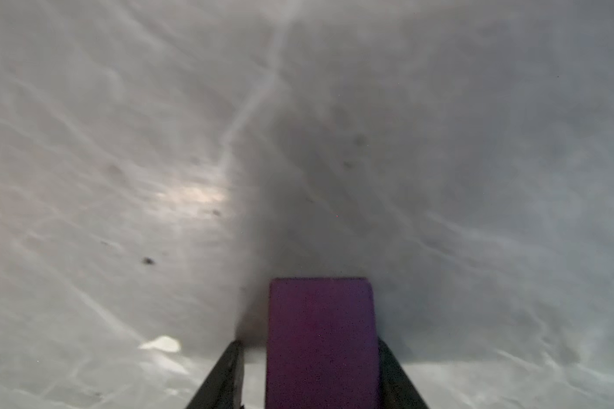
[request] Is the purple block near (322, 366) at a distance of less than 30 mm from the tips of the gripper fingers? Return a boolean.
[reply] True
